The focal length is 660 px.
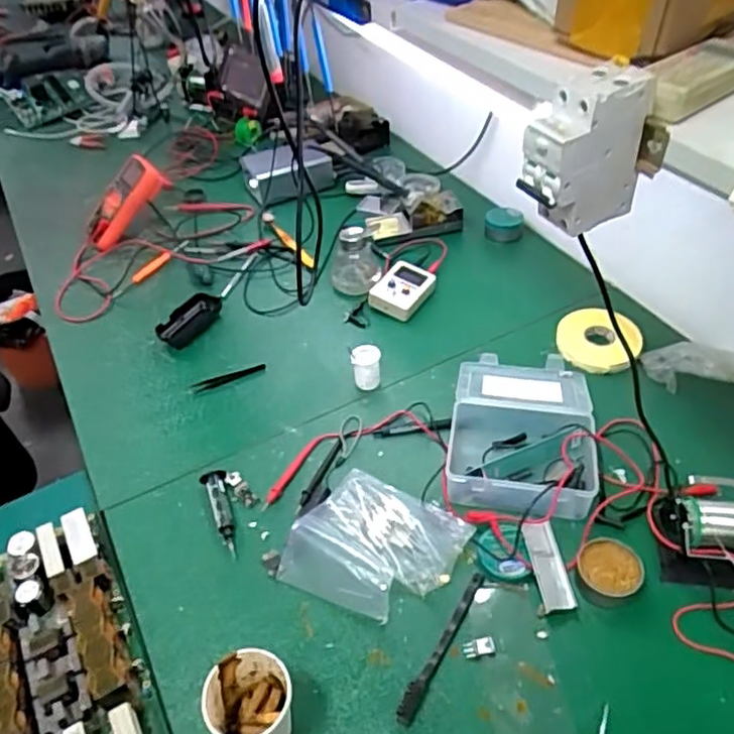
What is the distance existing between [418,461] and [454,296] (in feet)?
1.078

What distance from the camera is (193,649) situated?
0.667 m

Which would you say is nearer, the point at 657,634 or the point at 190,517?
the point at 657,634

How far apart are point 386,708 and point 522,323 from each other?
0.571 metres

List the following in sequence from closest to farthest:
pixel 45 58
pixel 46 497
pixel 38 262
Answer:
pixel 46 497, pixel 38 262, pixel 45 58

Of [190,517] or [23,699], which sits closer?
[23,699]

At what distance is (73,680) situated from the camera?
63.2 centimetres

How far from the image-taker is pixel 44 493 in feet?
2.704

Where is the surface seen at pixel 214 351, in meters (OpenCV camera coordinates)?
(-0.226, -0.023, 0.983)

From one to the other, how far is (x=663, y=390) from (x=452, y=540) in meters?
0.368

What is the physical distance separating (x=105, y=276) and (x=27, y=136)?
64.9 cm

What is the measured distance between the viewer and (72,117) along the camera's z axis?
1.571 m

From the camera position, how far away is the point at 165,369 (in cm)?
96.8

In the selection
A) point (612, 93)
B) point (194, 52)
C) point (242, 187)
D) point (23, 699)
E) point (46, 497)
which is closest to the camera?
point (612, 93)

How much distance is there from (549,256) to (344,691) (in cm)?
73.3

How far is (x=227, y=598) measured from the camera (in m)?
0.709

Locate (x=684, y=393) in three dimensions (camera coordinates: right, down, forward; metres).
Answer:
(0.413, 0.035, 0.864)

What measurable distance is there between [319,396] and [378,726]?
423 millimetres

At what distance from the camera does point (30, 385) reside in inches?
74.05

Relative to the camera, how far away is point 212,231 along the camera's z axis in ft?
3.848

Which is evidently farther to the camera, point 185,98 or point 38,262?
point 185,98

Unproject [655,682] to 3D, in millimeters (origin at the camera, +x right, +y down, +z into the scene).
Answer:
(271, 295, 621)

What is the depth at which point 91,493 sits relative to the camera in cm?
81.8
